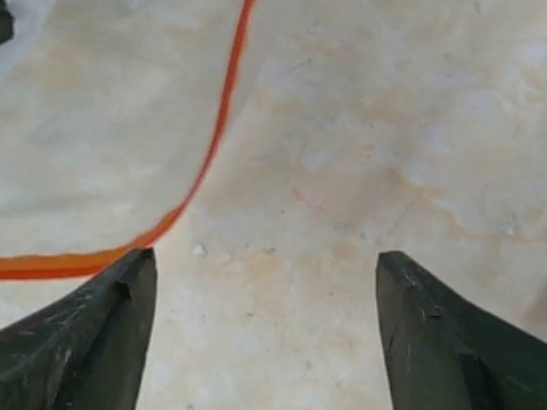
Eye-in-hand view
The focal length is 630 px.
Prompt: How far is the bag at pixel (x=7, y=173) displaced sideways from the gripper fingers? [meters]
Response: 0.180 m to the left to line up with the bag at pixel (x=7, y=173).

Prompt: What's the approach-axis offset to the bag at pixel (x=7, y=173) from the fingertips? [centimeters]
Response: 18.8 cm more.

